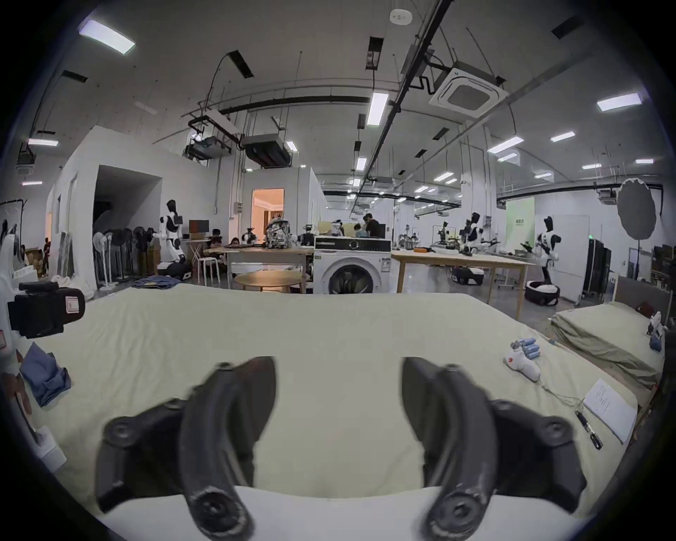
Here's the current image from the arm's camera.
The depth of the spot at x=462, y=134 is 4.3m.
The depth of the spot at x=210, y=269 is 3.3m.
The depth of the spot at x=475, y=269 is 3.6m.
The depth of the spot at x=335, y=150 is 7.9m.
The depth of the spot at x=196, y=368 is 0.4m.
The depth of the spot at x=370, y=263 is 1.5m.
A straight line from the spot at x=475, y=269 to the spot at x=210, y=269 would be 5.4m long.
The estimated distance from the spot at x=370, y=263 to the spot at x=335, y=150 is 8.4m.
